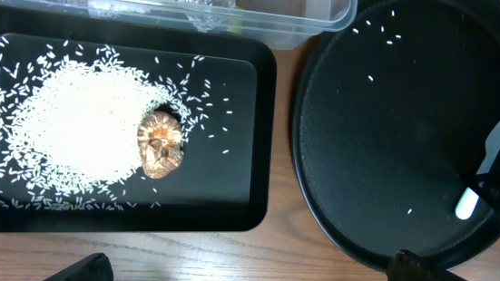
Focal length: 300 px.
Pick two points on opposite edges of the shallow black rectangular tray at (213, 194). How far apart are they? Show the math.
Actual span ≈ 19.5 cm
Edge pixels: (117, 22), (117, 230)
Span in the image = 230 − 22 = 208 px
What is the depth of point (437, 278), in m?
0.073
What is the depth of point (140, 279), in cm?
31.4
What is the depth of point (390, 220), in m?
0.374
